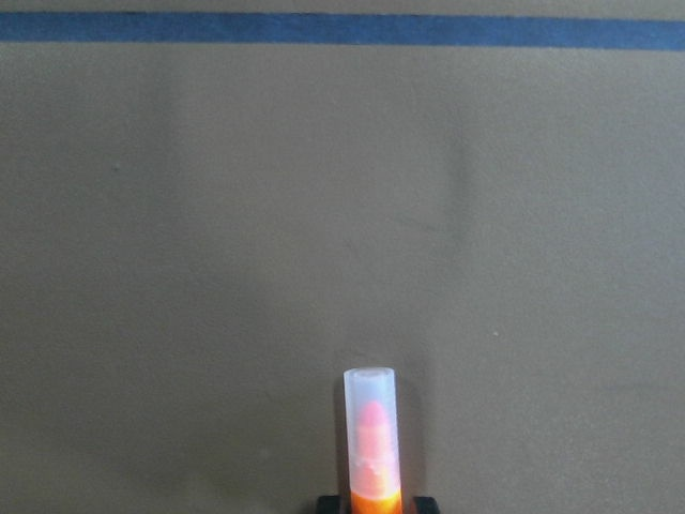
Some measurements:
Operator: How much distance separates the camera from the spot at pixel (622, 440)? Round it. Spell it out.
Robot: Sixteen centimetres.
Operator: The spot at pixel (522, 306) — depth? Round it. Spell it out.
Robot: Sixteen centimetres.
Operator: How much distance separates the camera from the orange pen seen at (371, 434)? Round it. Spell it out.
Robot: Fifteen centimetres.
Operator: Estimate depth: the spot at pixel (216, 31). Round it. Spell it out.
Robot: Sixteen centimetres.
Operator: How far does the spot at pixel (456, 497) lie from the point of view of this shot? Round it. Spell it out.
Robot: Sixteen centimetres.
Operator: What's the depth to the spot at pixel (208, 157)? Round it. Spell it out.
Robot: Sixteen centimetres.
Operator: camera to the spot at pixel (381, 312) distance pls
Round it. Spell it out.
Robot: Sixteen centimetres.
